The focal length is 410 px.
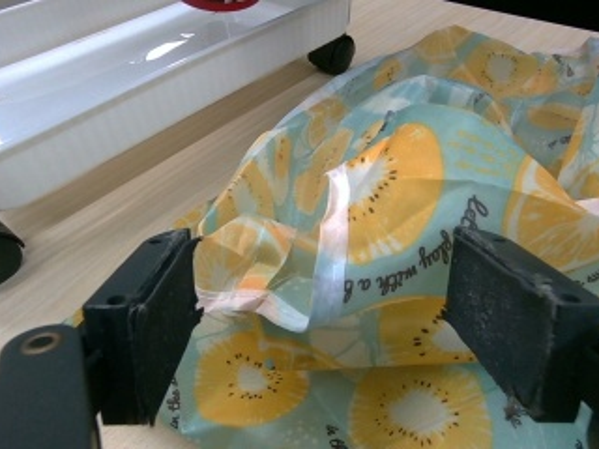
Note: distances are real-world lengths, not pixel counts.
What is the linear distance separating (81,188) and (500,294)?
27.4cm

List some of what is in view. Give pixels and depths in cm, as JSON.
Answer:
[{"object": "pale ribbon handle", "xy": [328, 244], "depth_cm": 12.4}]

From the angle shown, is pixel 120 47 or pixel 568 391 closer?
pixel 568 391

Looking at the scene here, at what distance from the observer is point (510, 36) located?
1.360 feet

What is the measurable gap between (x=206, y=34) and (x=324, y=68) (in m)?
0.114

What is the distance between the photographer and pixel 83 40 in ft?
1.182

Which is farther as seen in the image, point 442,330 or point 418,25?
point 418,25

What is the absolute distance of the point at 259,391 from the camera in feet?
0.534

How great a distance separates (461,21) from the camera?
44.2cm

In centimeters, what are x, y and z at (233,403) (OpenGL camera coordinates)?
(-2.6, -7.1, -16.0)

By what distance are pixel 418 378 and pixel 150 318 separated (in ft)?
0.425

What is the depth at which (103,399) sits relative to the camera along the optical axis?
0.069 meters

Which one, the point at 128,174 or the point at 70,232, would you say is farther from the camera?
the point at 128,174

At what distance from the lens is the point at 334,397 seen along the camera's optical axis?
16.3 centimetres

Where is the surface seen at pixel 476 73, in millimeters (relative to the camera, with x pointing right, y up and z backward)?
(120, 103, -278)

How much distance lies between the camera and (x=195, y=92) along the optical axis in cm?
25.3

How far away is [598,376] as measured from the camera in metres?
0.064

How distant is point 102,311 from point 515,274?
0.073 meters
